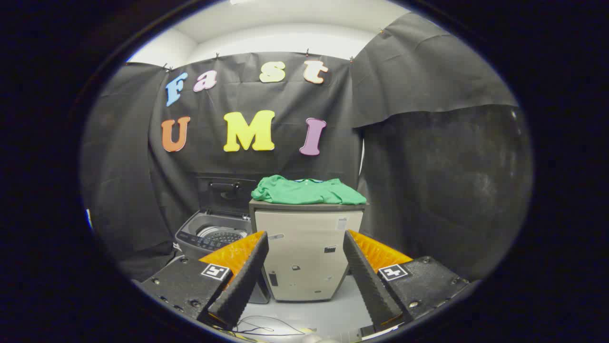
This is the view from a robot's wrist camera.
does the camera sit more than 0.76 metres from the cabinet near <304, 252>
No
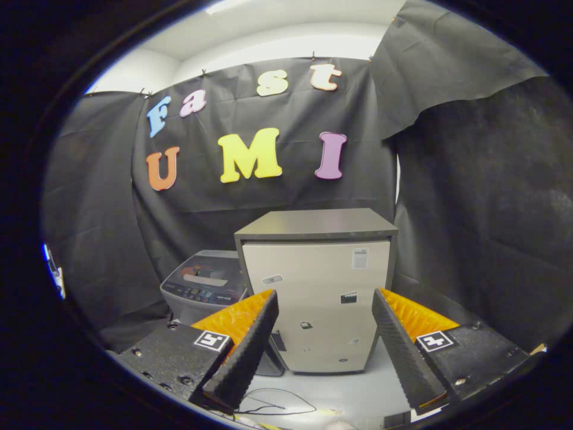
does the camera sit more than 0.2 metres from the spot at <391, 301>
No
